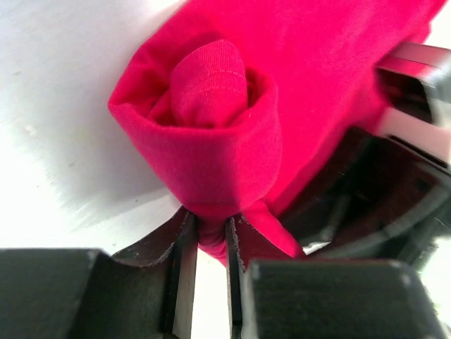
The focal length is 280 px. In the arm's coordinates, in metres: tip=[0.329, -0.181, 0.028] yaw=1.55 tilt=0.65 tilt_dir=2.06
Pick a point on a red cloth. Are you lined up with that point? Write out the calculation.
Red cloth: pixel (237, 100)
Spot straight below the gripper: (198, 188)
Offset right in the picture ~ 0.004 m
Offset up in the picture ~ 0.061 m
Picture right, in the arm's axes = (cos(yaw), sin(yaw)) = (cos(1.55), sin(1.55)) = (0.021, 1.000)
Picture up, in the arm's axes = (-sin(yaw), cos(yaw)) = (-1.000, 0.021)
Move = offset right * picture right + offset up * picture up = 0.004 * (0.021, 1.000) + 0.061 * (-1.000, 0.021) = (-0.061, 0.005) m
Goal = tip + move = (0.329, -0.181) + (-0.061, 0.005) = (0.268, -0.176) m
Length of the move = sqrt((-0.061)**2 + 0.005**2) = 0.061 m
Lined up (within 0.02 m)? 0.061 >= 0.02, so no
